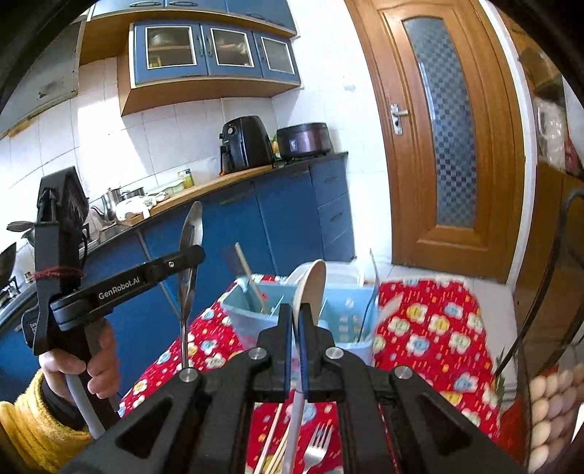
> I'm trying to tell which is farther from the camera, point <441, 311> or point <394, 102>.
point <394, 102>
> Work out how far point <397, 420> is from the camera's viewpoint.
50 mm
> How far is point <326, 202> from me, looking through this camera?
1254 mm
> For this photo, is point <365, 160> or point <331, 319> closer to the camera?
point <331, 319>
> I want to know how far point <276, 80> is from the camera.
1053 mm
